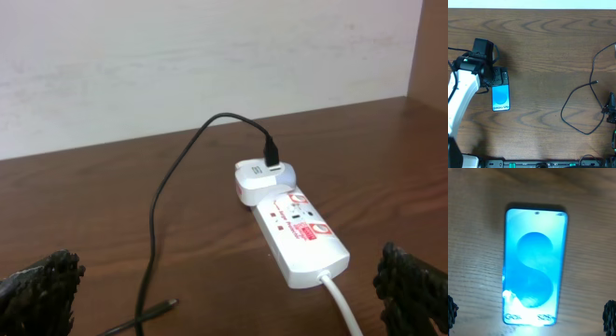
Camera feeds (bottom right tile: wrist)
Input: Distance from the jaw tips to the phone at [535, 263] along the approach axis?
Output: 0.102 m
